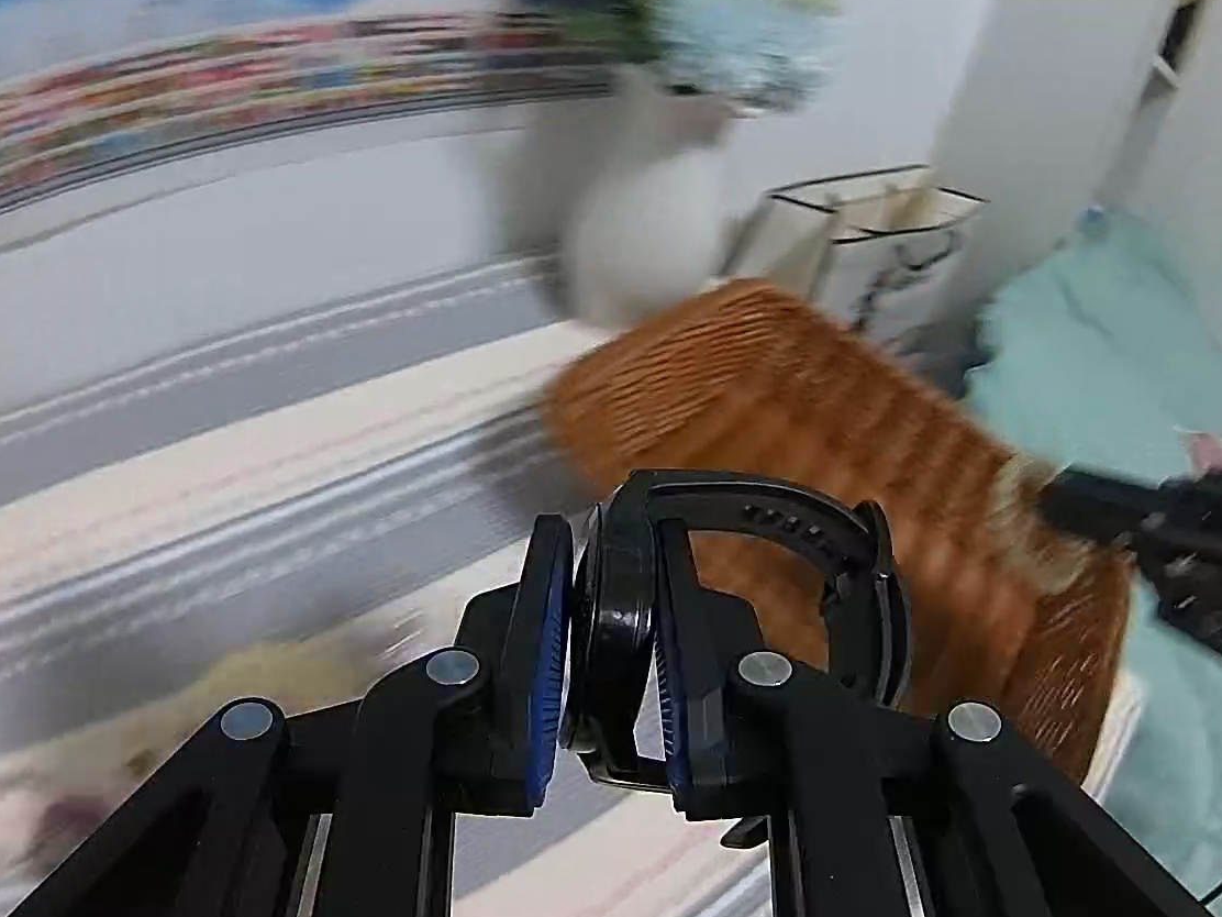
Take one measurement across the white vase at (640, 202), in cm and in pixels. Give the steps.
Physical span ≈ 8.1 cm
Opposite edges: (588, 184), (723, 232)
Apparent span = sqrt((723 - 588)^2 + (232 - 184)^2) = 143 px
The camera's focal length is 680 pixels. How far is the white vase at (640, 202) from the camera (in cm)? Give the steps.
Distance = focal length * physical span / apparent span = 680 * 8.1 / 143 = 38.5 cm
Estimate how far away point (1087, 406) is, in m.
0.497
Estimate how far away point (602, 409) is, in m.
0.308
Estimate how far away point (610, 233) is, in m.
0.370
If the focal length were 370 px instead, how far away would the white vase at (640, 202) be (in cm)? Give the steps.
Distance = focal length * physical span / apparent span = 370 * 8.1 / 143 = 21.0 cm
